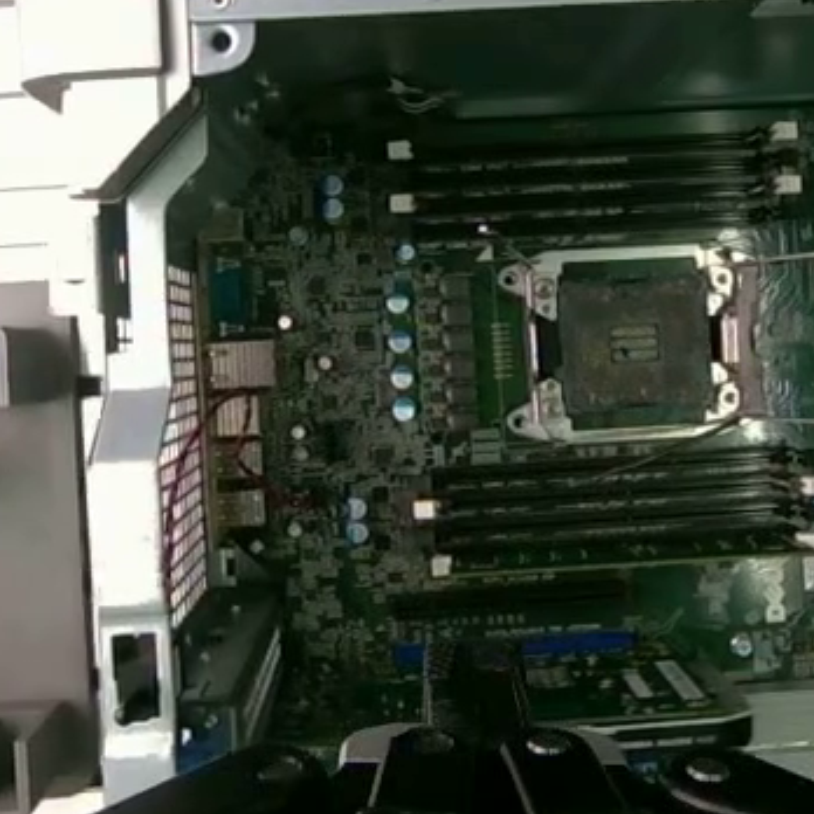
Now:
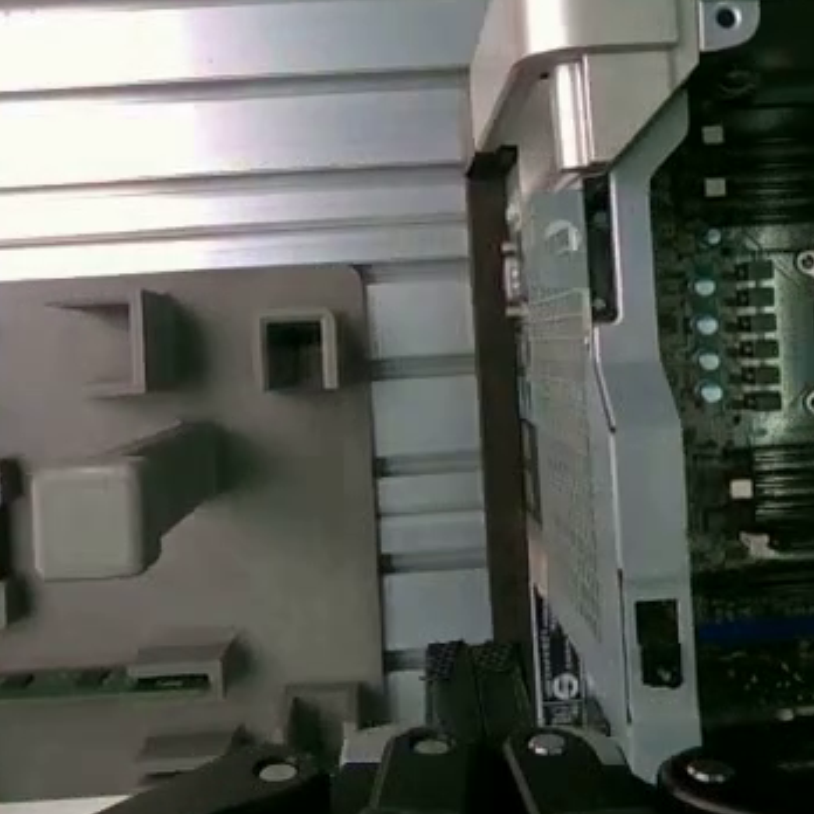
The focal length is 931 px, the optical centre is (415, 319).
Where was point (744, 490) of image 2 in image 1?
[427, 510]
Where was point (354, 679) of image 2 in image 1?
[59, 697]
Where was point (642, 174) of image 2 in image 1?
[157, 201]
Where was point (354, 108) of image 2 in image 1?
hidden
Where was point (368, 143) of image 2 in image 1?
hidden
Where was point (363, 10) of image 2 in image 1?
hidden
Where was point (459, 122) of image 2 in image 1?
hidden
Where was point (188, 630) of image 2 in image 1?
out of view
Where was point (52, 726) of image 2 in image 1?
out of view
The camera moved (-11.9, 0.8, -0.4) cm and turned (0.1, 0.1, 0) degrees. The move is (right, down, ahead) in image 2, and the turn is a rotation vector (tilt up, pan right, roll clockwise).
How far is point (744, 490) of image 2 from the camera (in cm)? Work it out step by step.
Same point in image 1: (427, 510)
Lens distortion: small
With the camera's turn undone = (427, 510) rotated by (-0.1, -0.1, 0) degrees = (425, 512)
Shift in x = 425 − 744 = -319 px
Pixels from centre = 425 − 415 = 10 px
Depth = (focal length × move right − pixels from centre × move ahead) ÷ shift = (931 × (-11.9) − 10 × (-0.4)) ÷ (-319) = (-11078.9 − (-4)) ÷ (-319) = -11074.9 ÷ (-319) = 34.7 cm
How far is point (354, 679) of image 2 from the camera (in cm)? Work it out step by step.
Same point in image 1: (59, 697)
Lens distortion: small
With the camera's turn undone = (59, 697) rotated by (-0.1, -0.1, 0) degrees = (57, 699)
Shift in x = 57 − 354 = -297 px
Pixels from centre = 57 − 415 = -358 px
Depth = (focal length × move right − pixels from centre × move ahead) ÷ shift = (931 × (-11.9) − (-358) × (-0.4)) ÷ (-297) = (-11078.9 − 143.2) ÷ (-297) = -11222.1 ÷ (-297) = 37.8 cm
